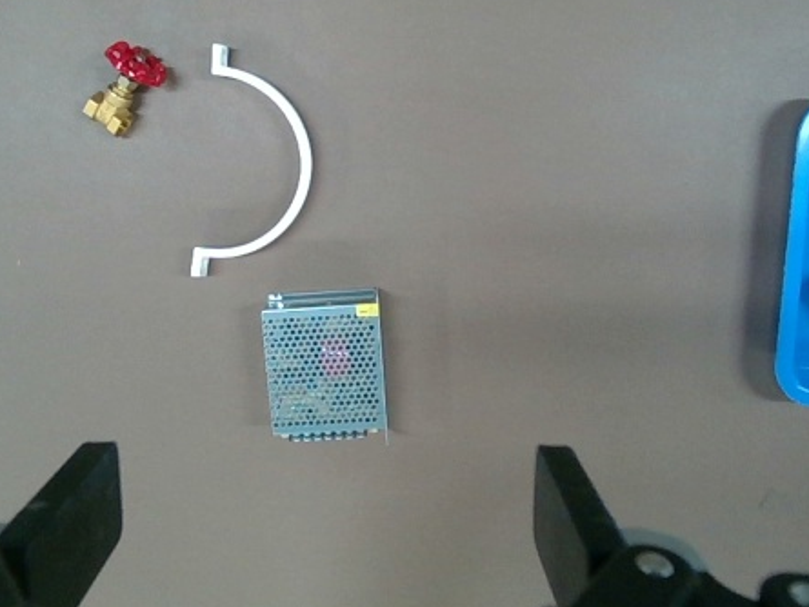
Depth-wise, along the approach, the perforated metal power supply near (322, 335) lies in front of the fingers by 42.1 cm.
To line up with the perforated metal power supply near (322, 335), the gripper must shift left.
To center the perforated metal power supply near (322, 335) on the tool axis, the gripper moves 3.1 cm left and 7.4 cm down.
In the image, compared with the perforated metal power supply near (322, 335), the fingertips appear lower.
